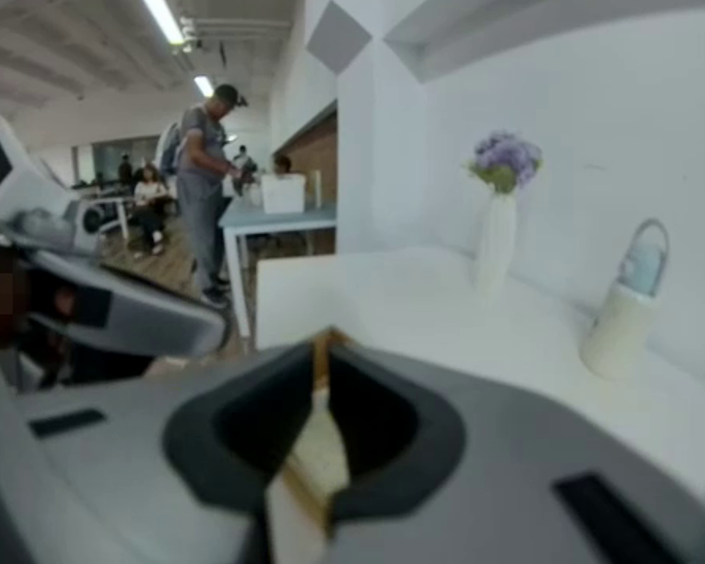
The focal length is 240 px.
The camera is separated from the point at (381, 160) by 73.3 cm.
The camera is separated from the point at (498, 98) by 45.2 cm.
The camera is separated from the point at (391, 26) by 48.5 cm.
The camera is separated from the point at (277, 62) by 280.0 cm.
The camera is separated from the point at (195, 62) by 221.2 cm.
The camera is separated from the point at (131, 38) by 149.1 cm.
